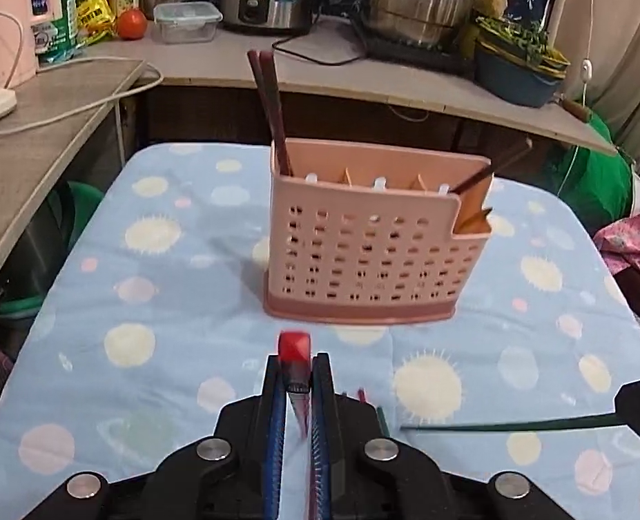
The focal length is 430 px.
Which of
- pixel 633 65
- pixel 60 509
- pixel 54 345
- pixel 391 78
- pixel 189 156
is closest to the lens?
pixel 60 509

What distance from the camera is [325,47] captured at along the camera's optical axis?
2.945 feet

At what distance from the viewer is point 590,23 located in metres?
0.93

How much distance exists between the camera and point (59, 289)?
35.6 centimetres

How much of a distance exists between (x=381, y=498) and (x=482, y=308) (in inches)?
14.75

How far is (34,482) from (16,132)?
43.2 cm

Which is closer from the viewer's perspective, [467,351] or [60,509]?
[60,509]

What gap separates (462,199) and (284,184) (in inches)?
6.77

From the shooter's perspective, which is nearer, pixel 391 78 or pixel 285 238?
pixel 285 238

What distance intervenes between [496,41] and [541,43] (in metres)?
0.10

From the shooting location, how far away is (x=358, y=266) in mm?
336

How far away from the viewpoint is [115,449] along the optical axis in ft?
0.86

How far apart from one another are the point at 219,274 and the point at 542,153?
909 mm

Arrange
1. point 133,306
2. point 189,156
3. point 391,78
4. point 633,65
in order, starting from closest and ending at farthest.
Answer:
point 133,306 < point 189,156 < point 391,78 < point 633,65

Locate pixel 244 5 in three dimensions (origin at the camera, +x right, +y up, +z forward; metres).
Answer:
(-0.167, 0.587, 0.842)

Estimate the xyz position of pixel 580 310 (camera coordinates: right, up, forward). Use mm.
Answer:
(308, -59, 430)

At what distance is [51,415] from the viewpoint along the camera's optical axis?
26.8cm

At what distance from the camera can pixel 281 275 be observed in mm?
347

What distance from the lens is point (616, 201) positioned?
988 mm

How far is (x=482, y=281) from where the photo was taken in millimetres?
442

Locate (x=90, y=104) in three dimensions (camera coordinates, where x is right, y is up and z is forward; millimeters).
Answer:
(-310, 212, 490)

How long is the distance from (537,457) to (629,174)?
1.18 m

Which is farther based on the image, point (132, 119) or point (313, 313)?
point (132, 119)
